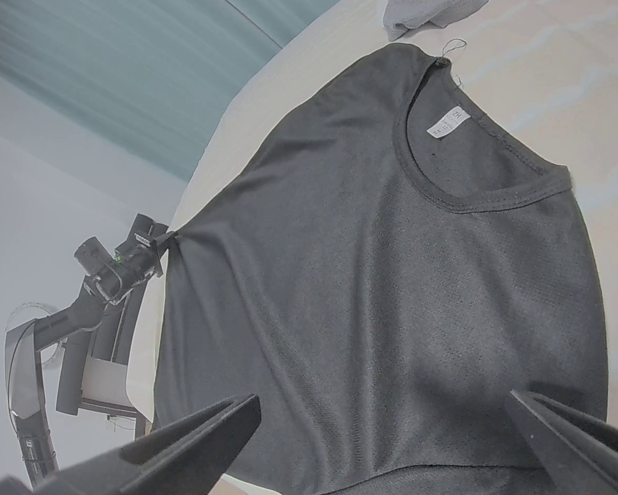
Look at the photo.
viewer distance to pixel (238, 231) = 39.0 centimeters
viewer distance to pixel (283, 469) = 16.6 centimeters
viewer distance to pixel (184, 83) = 168.6 centimeters
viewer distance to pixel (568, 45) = 11.5 centimeters
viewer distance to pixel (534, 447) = 5.0 centimeters
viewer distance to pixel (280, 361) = 21.2 centimeters
